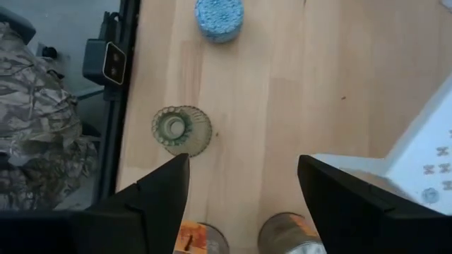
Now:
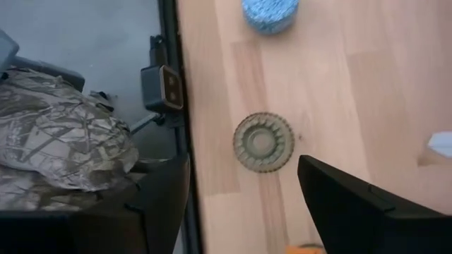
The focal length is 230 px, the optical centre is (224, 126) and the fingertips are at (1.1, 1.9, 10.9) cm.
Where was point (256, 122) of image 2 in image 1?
[172, 110]
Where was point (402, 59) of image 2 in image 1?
[309, 91]
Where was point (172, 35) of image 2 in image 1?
[130, 17]
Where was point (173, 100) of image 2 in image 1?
[113, 75]
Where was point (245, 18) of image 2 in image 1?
[196, 23]
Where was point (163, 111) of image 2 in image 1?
[101, 82]
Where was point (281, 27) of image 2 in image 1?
[223, 39]
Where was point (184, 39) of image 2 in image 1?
[140, 23]
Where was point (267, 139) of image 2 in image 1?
[179, 126]
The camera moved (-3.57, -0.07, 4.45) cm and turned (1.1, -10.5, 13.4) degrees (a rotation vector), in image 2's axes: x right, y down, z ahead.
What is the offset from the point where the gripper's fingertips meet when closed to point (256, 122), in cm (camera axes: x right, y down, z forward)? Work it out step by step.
Match in image 1: (172, 110)
Lens distortion: small
With the camera's turn undone = (172, 110) rotated by (-1.1, 10.5, -13.4) degrees = (213, 122)
Disparity in x = 213 − 256 = -43 px
Pixels from centre = 213 − 224 = -11 px
Depth = (focal length × move right − pixels from centre × move ahead) ÷ disparity = (230 × (-3.57) − (-11) × 4.45) ÷ (-43) = (-821.1 − (-48.95)) ÷ (-43) = -772.15 ÷ (-43) = 18.0 cm
Right of the camera = (x − centre x) × depth ÷ focal length = (256 − 224) × 18.0 ÷ 230 = 2.5 cm
Down from the camera = (y − centre y) × depth ÷ focal length = (122 − 126) × 18.0 ÷ 230 = -0.3 cm
Offset = (right, down, depth) − fingertips = (2.5, -0.3, 18.0) − (1.1, 1.9, 10.9) = (1.4, -2.2, 7.1) cm
Between the fingers? no
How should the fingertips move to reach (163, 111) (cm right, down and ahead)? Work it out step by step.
Match in image 1: (101, 82)
Lens distortion: small
With the camera's turn undone = (101, 82) rotated by (-1.1, 10.5, -13.4) degrees = (145, 112)
Disparity in x = 145 − 163 = -18 px
Pixels from centre = 145 − 224 = -79 px
Depth = (focal length × move right − pixels from centre × move ahead) ÷ disparity = (230 × (-3.57) − (-79) × 4.45) ÷ (-18) = (-821.1 − (-351.55)) ÷ (-18) = -469.55 ÷ (-18) = 26.1 cm
Right of the camera = (x − centre x) × depth ÷ focal length = (163 − 224) × 26.1 ÷ 230 = -6.9 cm
Down from the camera = (y − centre y) × depth ÷ focal length = (111 − 126) × 26.1 ÷ 230 = -1.7 cm
Offset = (right, down, depth) − fingertips = (-6.9, -1.7, 26.1) − (1.1, 1.9, 10.9) = (-8.0, -3.6, 15.2) cm
Between the fingers? no
